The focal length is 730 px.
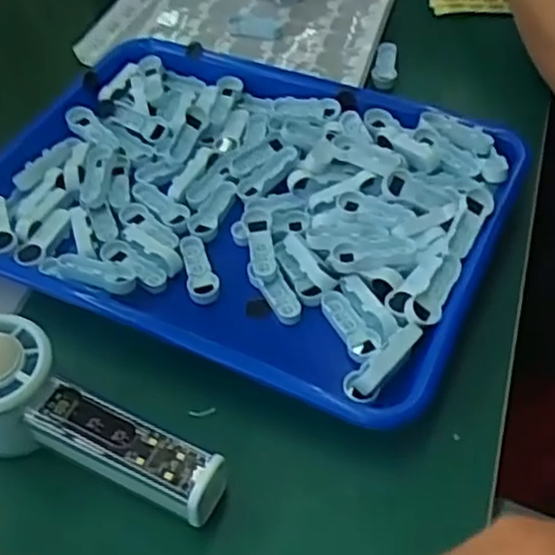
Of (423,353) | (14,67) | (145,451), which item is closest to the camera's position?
(145,451)

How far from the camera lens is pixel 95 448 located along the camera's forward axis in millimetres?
349

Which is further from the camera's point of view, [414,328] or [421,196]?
[421,196]

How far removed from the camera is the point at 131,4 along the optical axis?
629 mm

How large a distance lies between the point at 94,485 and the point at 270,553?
99mm

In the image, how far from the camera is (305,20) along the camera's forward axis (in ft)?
2.004

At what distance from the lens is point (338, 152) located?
0.471 meters

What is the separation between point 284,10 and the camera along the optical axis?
596 mm

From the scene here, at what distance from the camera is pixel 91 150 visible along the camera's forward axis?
19.65 inches

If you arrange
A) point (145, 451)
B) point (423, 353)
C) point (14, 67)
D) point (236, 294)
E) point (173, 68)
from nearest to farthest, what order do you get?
point (145, 451) < point (423, 353) < point (236, 294) < point (173, 68) < point (14, 67)

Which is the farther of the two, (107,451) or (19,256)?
(19,256)

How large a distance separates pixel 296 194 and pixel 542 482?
70.0 cm

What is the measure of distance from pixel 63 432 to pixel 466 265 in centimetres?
24.5

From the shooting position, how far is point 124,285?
1.420 ft

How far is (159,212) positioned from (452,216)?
0.616 ft

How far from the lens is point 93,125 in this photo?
0.514m

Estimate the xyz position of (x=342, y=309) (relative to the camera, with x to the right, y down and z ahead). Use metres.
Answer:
(0.039, 0.019, 0.430)

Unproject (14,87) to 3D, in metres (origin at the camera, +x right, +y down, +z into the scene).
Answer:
(-0.318, -0.230, 0.899)

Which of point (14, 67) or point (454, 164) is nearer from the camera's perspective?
point (454, 164)

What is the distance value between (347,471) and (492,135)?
0.251 metres

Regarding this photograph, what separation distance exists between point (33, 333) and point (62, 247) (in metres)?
0.107

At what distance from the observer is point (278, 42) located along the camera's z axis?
566 mm

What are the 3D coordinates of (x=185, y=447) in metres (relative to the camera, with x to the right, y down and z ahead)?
(-0.045, 0.083, 0.350)
